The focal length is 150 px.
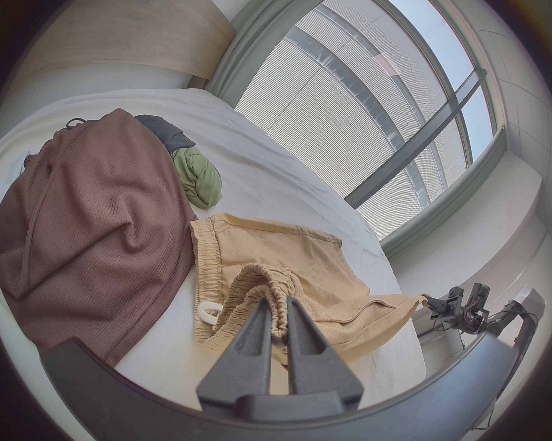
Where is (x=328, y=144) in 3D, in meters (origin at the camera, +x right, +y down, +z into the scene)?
(0.442, -0.644, 1.121)

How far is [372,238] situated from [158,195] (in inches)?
54.67

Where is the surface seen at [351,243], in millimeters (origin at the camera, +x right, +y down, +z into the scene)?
(347, 103, 634)

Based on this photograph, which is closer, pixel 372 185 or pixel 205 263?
pixel 205 263

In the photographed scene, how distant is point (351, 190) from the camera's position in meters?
1.399

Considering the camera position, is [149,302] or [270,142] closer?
[149,302]

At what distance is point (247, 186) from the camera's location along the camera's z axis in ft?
1.230

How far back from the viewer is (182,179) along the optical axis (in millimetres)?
220

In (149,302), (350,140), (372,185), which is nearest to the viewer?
(149,302)

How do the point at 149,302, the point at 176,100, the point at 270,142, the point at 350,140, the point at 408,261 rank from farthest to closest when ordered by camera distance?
the point at 408,261 > the point at 350,140 > the point at 270,142 > the point at 176,100 > the point at 149,302

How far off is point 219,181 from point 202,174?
0.121 ft

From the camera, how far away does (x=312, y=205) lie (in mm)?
592

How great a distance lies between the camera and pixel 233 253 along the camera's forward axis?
0.629 feet

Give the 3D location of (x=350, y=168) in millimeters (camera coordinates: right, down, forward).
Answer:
(694, -490, 1253)

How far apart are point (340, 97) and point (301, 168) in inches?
27.26

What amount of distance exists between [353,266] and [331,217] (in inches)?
9.52

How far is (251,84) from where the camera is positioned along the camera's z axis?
832mm

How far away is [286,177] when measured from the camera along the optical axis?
0.578m

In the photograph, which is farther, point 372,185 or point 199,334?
point 372,185

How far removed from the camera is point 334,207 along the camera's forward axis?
815mm

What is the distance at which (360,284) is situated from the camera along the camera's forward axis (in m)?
0.404

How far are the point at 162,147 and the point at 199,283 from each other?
0.723ft

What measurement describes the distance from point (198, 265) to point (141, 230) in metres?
0.076
